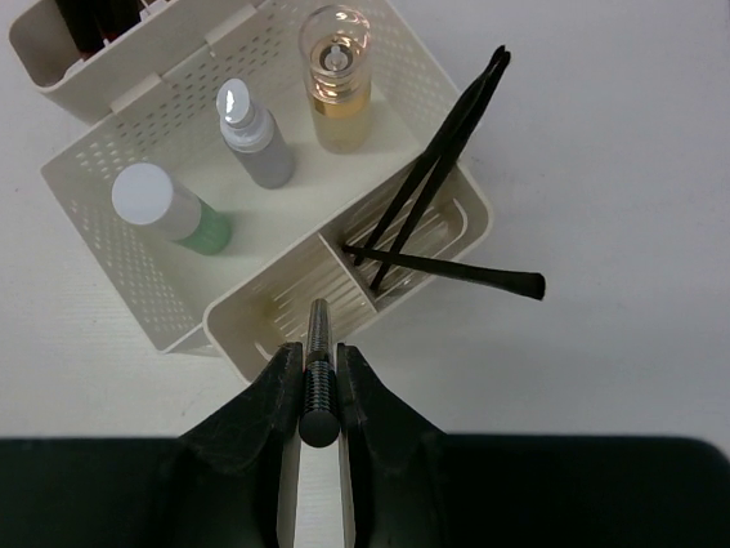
Does the white organizer box seen at (238, 302) come before or after the image centre in a right-to-left scan?

after

To centre the white organizer box seen at (238, 302) in the frame, would a right or left pan of the camera help?

left

